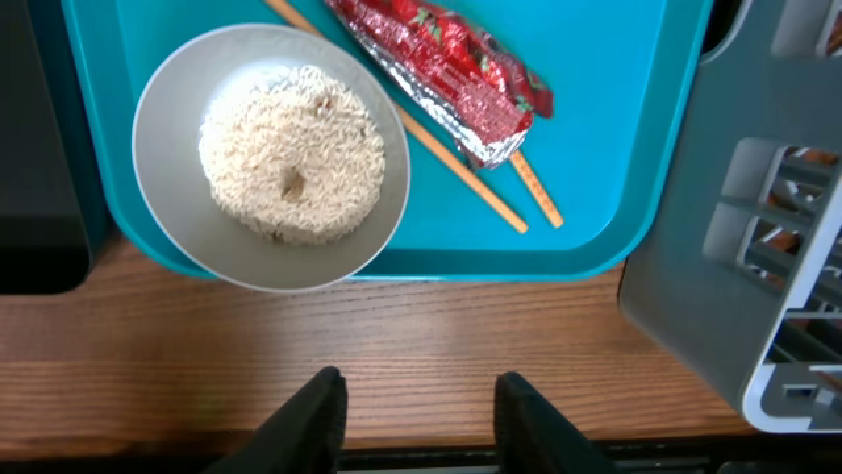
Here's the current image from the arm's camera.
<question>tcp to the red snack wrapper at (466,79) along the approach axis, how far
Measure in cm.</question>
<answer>Along the tool axis, the red snack wrapper at (466,79) sits beyond the tool tip by 14 centimetres.</answer>
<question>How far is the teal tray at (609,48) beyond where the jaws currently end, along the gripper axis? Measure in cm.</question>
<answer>The axial distance from the jaws to the teal tray at (609,48) is 18 centimetres.</answer>
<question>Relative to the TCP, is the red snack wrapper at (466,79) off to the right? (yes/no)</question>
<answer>Yes.</answer>
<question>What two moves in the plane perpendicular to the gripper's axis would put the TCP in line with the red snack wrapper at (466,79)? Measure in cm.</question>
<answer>The alignment correction needed for the red snack wrapper at (466,79) in the gripper frame is 2 centimetres to the right and 5 centimetres up.</answer>
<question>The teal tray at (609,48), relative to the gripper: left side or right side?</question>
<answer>The teal tray at (609,48) is positioned to the gripper's right.</answer>
